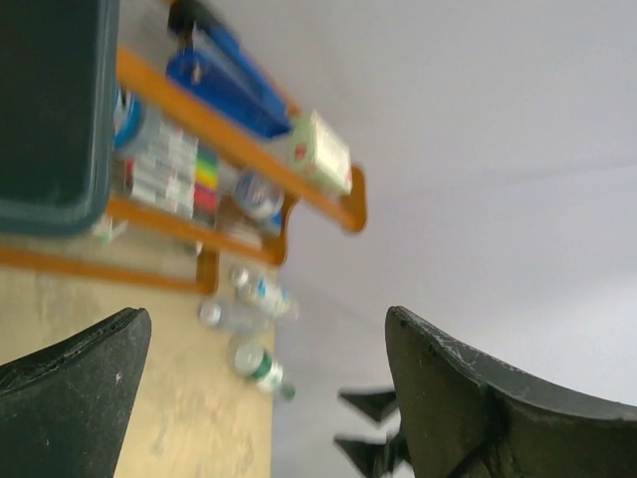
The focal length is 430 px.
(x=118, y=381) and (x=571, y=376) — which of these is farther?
(x=571, y=376)

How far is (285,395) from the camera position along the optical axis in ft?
3.066

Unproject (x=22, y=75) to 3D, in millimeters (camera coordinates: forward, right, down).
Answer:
(187, -136, -75)

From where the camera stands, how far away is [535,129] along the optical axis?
683 mm

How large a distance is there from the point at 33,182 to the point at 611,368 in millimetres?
905

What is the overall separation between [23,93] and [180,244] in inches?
20.97

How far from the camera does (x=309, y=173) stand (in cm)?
46.6

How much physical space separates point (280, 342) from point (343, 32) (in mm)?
730

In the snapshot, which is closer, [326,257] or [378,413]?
[378,413]

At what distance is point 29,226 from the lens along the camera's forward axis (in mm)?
137

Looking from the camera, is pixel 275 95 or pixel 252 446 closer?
pixel 275 95

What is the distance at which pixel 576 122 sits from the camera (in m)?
0.667

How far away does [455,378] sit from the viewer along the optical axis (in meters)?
0.090

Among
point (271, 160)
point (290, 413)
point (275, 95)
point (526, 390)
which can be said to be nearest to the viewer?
point (526, 390)

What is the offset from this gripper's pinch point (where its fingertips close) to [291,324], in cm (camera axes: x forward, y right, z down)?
(87.0, -4.9, 17.7)

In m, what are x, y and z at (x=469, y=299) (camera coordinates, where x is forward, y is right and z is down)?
(0.884, 0.301, 0.121)

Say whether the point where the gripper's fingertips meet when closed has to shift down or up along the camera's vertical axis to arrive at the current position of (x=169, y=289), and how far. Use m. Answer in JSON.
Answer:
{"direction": "down", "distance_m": 0.053}

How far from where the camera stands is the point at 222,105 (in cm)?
34.0

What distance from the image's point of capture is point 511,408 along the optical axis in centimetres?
6.9

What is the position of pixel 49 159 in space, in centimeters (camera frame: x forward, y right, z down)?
(17.0, -11.2, -3.3)

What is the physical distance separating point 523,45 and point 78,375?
0.545m

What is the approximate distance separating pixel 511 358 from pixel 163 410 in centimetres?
63.2

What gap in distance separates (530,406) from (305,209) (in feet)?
3.350

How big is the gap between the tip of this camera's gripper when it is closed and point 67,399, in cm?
7.0

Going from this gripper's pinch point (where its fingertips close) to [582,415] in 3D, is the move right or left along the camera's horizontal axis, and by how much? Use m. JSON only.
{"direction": "right", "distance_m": 0.054}

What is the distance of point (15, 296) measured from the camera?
448mm

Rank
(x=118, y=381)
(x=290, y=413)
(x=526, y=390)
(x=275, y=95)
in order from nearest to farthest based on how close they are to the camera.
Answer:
(x=526, y=390)
(x=118, y=381)
(x=275, y=95)
(x=290, y=413)
